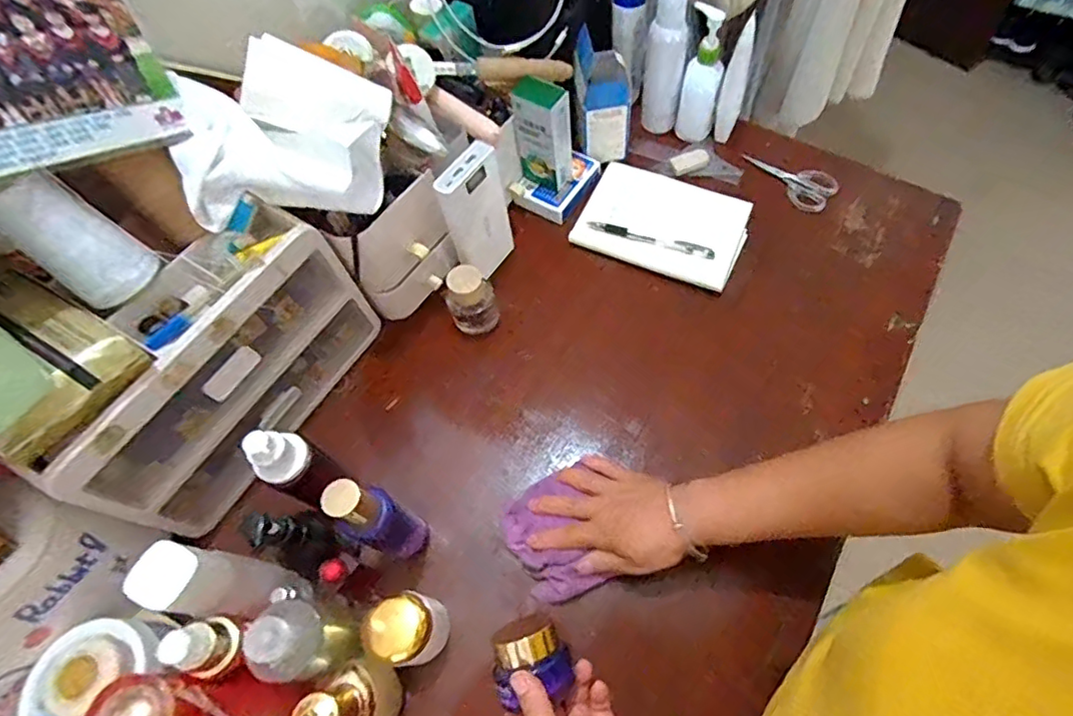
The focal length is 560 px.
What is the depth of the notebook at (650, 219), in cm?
71.5
